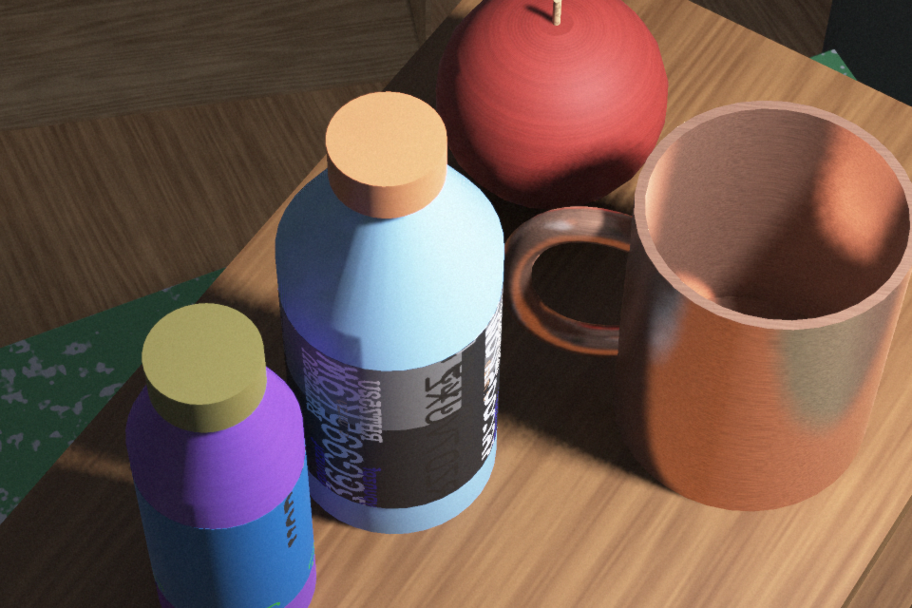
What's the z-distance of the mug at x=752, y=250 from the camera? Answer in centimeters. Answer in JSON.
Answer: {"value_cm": 70.3}
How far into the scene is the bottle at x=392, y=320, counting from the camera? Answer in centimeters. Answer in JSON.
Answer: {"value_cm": 59.4}
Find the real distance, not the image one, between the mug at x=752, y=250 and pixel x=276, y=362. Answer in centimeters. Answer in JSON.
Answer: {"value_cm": 14.9}
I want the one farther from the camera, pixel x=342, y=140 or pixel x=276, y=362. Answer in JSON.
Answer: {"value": "pixel x=276, y=362"}
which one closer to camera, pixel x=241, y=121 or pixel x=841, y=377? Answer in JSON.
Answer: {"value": "pixel x=841, y=377"}
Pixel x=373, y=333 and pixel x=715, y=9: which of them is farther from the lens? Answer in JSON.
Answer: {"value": "pixel x=715, y=9"}
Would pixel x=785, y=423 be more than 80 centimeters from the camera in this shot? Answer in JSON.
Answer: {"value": false}
